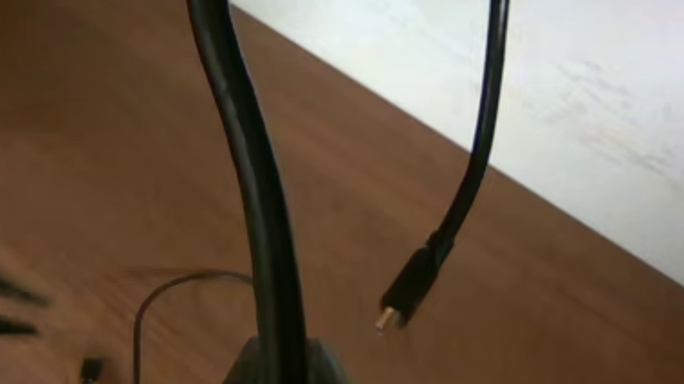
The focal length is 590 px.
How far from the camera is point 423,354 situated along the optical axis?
0.634 metres

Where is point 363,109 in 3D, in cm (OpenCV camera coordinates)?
(2.7, -10.9, 76.6)

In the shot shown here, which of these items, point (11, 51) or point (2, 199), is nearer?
point (2, 199)

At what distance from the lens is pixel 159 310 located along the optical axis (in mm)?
578

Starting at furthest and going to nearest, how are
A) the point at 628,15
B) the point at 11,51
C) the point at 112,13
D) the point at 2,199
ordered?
1. the point at 112,13
2. the point at 11,51
3. the point at 2,199
4. the point at 628,15

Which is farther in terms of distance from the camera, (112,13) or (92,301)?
(112,13)

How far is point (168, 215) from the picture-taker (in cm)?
62.5

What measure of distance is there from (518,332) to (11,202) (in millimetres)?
565

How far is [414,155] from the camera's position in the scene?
75.1 cm

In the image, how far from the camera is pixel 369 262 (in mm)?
667

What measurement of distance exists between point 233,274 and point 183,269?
5.3cm

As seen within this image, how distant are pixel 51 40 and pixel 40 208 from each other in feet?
0.757

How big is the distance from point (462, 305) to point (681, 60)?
32.7 centimetres

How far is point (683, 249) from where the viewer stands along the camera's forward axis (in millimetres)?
729

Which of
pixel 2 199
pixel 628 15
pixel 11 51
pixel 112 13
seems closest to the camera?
pixel 628 15

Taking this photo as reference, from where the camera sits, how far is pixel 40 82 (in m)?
0.656

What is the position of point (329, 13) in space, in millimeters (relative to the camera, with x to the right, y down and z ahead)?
(-16, -223, 721)

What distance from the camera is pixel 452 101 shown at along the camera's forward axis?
73.2 cm

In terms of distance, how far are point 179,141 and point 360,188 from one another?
221 millimetres

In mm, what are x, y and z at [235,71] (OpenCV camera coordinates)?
(-15, -17, 83)

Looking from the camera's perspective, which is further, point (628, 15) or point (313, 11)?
point (313, 11)

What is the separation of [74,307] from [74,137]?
0.640 feet

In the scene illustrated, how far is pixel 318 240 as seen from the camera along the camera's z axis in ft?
2.170
